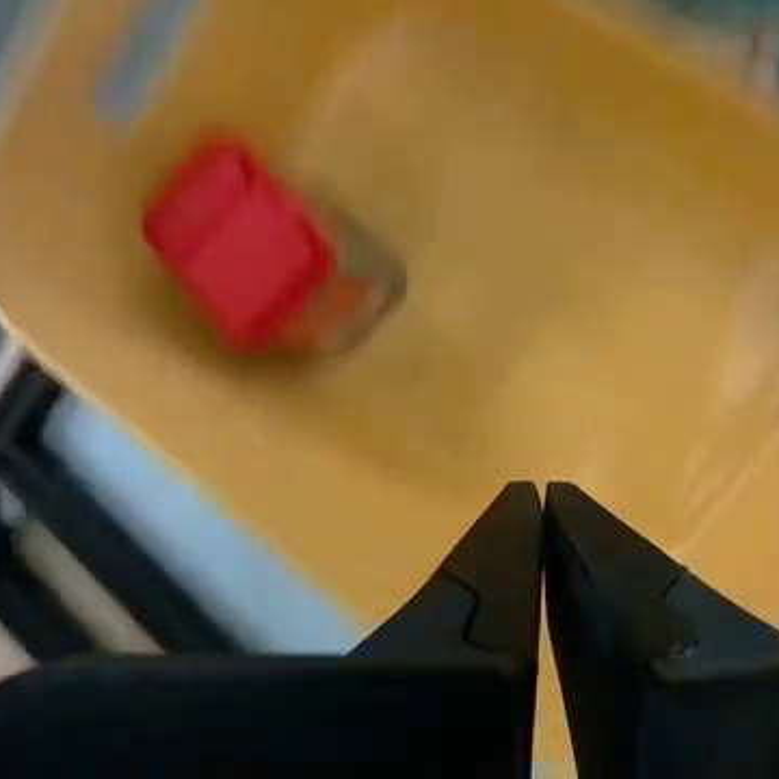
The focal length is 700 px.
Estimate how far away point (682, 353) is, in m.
0.27
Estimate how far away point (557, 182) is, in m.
0.28
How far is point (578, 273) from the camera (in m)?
0.28
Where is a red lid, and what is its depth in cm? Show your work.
Pixel: (239, 241)
Edge pixels: (173, 178), (301, 306)
Span in the image = sqrt((301 - 173)**2 + (306 - 178)**2) = 181 px
Real span ~ 6.3 cm
Depth = focal length * real span / span in the image = 700 * 6.3 / 181 = 24.4 cm
